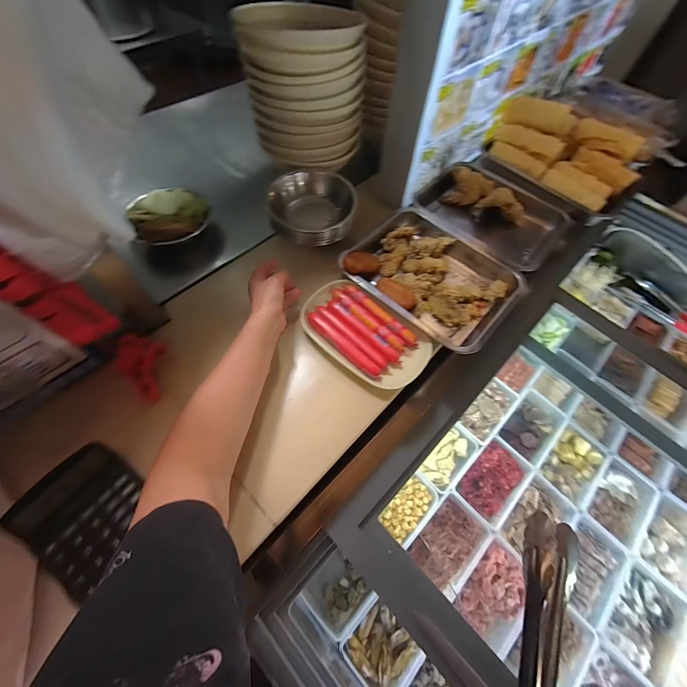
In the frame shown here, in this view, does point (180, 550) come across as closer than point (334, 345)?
Yes

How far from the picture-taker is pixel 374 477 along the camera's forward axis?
1.722 feet

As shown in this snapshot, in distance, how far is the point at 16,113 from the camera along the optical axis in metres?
0.186

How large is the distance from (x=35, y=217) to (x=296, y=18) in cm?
55.0

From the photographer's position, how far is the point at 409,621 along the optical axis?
1.416ft

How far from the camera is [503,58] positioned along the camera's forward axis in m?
0.605

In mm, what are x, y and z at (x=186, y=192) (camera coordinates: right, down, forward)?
(-317, -305, 605)

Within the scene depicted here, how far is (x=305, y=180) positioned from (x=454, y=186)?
371mm

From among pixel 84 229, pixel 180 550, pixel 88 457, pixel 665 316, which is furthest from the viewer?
pixel 665 316

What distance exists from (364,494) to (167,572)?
381 mm

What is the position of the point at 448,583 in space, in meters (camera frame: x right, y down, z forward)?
(0.220, 0.503, 0.627)

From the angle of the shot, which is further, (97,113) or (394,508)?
(394,508)

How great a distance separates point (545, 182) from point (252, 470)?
89.3 centimetres

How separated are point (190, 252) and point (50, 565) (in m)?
0.528

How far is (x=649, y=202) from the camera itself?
3.205ft

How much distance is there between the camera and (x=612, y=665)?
595 mm

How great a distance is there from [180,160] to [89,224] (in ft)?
2.018

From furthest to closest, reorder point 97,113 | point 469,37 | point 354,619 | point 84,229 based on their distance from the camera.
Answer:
point 354,619
point 469,37
point 97,113
point 84,229

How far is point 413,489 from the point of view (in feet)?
2.376

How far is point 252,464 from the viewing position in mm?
422

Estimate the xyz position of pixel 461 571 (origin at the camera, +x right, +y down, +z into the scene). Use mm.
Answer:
(253, 490, 643)

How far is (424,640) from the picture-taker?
423 mm

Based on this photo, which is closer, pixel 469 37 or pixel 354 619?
pixel 469 37
